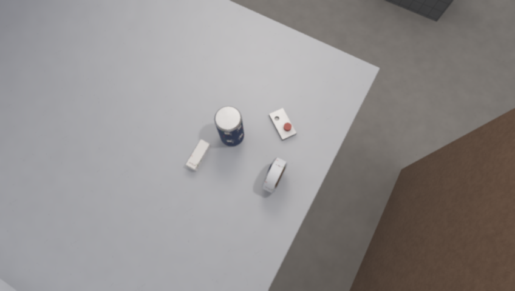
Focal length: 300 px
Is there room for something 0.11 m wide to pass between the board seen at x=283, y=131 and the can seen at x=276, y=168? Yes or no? no
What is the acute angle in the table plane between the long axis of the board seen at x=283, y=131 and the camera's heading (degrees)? 24°
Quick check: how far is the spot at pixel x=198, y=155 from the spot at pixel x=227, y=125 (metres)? 0.13 m
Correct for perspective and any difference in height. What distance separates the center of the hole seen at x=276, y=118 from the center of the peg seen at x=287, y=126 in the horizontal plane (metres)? 0.04 m
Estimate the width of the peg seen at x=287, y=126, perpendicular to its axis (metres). 0.02 m
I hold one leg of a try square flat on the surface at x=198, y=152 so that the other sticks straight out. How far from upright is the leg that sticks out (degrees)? 0°
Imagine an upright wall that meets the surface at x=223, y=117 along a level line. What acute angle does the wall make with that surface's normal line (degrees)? 0°
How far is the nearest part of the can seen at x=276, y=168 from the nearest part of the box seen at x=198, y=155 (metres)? 0.17 m
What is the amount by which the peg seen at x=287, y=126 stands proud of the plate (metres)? 0.01 m
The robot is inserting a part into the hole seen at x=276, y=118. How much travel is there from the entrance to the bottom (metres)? 0.01 m
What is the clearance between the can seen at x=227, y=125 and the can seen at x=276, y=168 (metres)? 0.10 m
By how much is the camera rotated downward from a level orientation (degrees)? 72°
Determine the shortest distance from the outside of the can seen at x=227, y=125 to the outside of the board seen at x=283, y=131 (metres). 0.08 m
